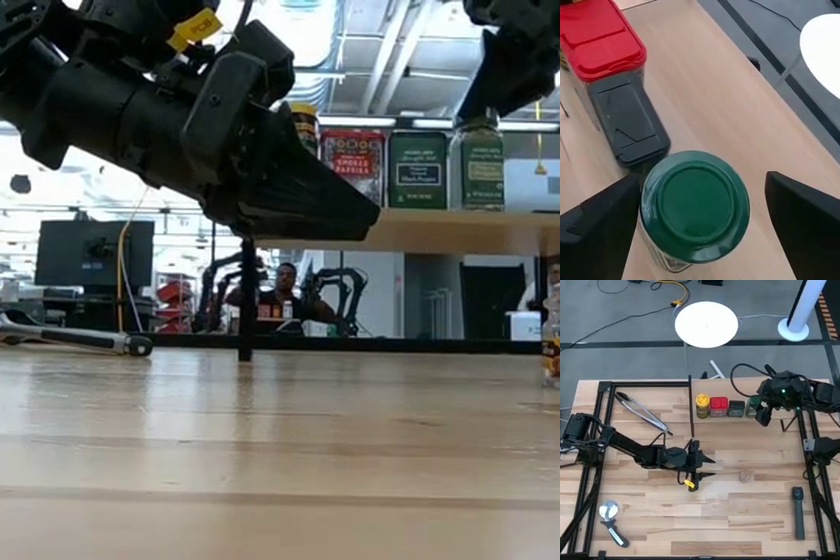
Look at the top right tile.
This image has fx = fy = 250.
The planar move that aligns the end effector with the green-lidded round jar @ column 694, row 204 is 5 millimeters to the left and 3 millimeters down.
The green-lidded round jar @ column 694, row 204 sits 100 millimeters from the camera.
